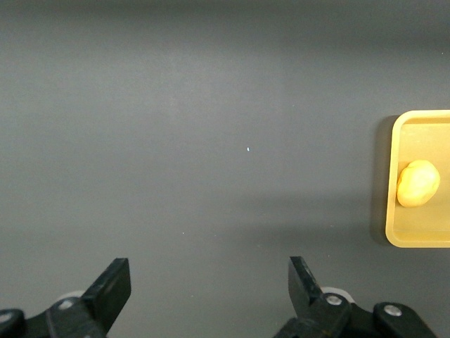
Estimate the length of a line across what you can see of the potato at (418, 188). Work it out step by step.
Physical size ≈ 8.7 cm
Endpoints: (418, 160), (418, 206)
Size in the image = 206 - 160 = 46 px
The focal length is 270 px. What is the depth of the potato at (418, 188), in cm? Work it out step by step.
Distance from the camera = focal length * physical size / size in the image = 270 * 8.7 / 46 = 51.1 cm
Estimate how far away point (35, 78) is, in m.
0.54
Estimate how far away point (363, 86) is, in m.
0.52
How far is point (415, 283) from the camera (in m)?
0.57
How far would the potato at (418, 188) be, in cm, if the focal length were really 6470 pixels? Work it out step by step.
Distance from the camera = focal length * physical size / size in the image = 6470 * 8.7 / 46 = 1223.7 cm
